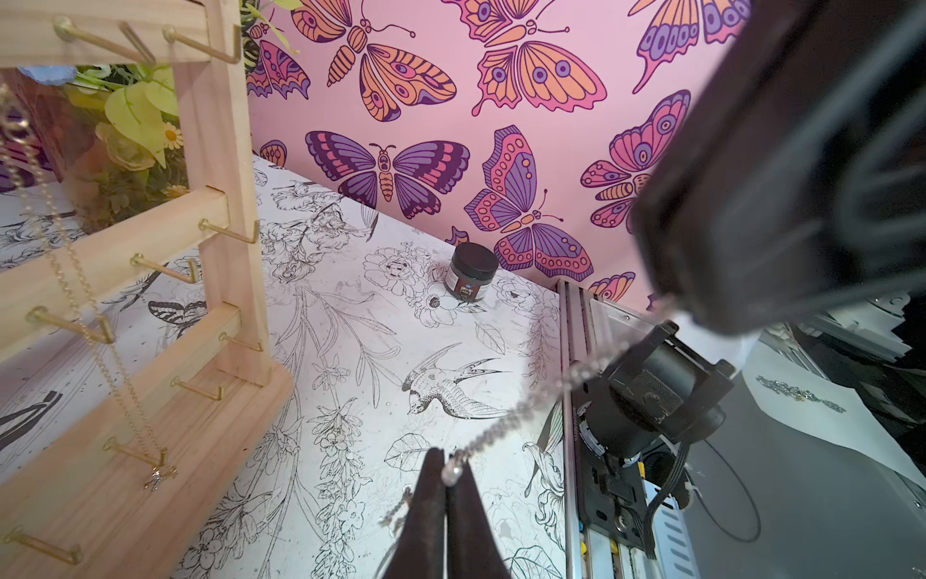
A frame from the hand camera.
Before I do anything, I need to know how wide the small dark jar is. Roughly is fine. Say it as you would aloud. Six centimetres.
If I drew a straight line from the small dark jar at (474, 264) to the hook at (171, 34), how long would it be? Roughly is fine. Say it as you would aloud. Thirty-eight centimetres.
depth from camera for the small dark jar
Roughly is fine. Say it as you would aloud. Forty-seven centimetres.
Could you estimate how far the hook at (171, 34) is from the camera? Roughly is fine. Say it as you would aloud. Fourteen centimetres.
